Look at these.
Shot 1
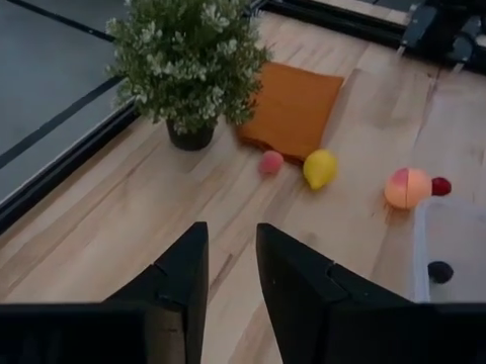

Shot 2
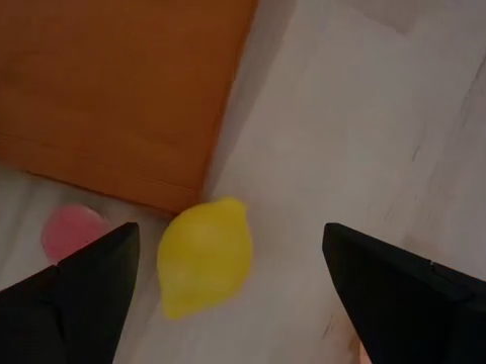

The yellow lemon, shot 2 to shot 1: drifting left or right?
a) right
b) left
a) right
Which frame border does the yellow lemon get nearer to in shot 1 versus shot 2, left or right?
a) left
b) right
b) right
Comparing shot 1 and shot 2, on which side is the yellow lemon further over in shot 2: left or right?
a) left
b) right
a) left
